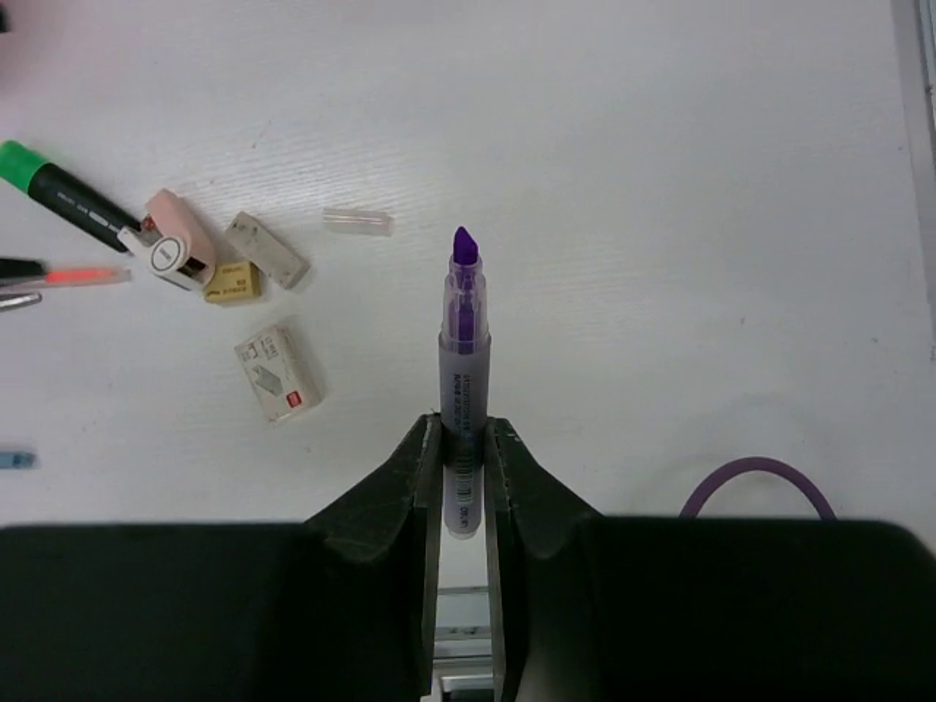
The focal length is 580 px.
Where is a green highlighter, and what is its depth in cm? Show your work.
Position in the image: (27, 168)
Edges: (54, 211), (75, 178)
Size in the image = sqrt((75 - 54)^2 + (211 - 178)^2) = 39 px
Physical size: about 2.6 cm
Depth = focal length * physical size / size in the image = 580 * 2.6 / 39 = 38.7 cm
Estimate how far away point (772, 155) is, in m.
0.33
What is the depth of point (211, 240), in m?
0.37
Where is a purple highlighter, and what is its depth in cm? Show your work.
Position in the image: (465, 337)
Edges: (440, 383), (487, 383)
Size in the image = 487 - 440 = 47 px
Physical size: about 1.0 cm
Depth = focal length * physical size / size in the image = 580 * 1.0 / 47 = 12.3 cm
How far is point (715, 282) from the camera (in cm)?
33.2
